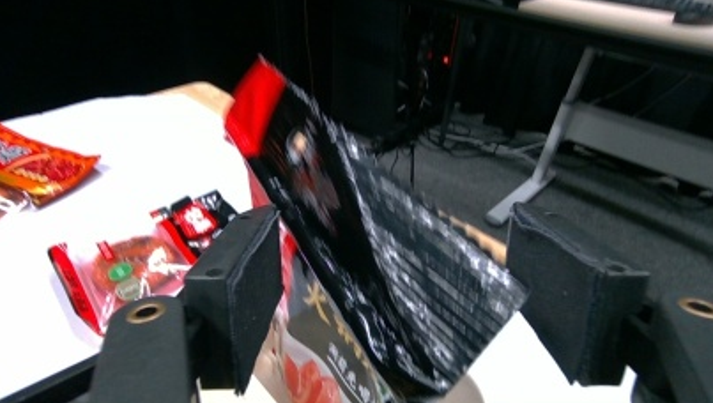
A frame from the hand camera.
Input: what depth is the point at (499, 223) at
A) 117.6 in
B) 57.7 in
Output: B
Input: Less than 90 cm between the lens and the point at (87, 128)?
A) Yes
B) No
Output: A
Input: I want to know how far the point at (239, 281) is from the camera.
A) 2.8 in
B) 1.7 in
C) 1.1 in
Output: A
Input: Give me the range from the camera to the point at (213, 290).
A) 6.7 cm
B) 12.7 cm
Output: A
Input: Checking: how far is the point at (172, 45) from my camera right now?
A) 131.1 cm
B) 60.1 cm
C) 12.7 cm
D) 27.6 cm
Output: A
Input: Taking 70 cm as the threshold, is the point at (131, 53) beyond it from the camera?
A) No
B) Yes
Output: B
